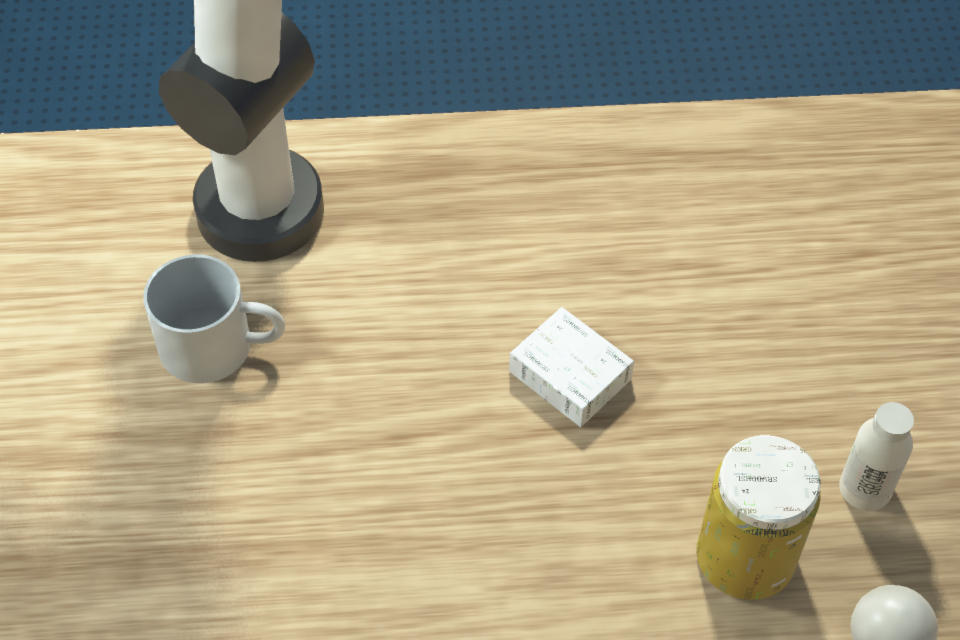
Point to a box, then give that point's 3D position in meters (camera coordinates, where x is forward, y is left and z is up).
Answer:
(571, 366), at (1.395, -0.080, -0.041)

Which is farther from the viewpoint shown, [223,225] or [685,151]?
[685,151]

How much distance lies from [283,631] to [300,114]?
1.31 meters

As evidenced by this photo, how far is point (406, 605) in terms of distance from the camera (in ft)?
4.25

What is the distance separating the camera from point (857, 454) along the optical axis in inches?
51.29

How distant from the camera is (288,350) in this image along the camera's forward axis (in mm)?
1440

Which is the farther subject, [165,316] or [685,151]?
[685,151]

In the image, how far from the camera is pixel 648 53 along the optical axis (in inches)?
99.81

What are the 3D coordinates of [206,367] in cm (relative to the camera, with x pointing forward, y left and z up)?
(139.9, 24.1, -4.2)

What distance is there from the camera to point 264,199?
1.46 m

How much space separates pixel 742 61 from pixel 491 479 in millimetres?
1348

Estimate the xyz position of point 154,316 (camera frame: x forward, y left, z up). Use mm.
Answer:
(1362, 279, 3)

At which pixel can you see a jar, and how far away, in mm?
[758, 517], 1193 mm

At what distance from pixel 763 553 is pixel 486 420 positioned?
28.9 centimetres

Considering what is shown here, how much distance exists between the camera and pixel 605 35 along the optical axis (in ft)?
8.39

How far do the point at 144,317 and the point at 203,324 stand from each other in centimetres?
5.7

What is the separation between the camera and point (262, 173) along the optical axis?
1432mm

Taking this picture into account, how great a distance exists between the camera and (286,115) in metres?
2.45

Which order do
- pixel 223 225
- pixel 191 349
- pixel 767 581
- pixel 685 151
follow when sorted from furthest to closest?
pixel 685 151 > pixel 223 225 > pixel 191 349 > pixel 767 581
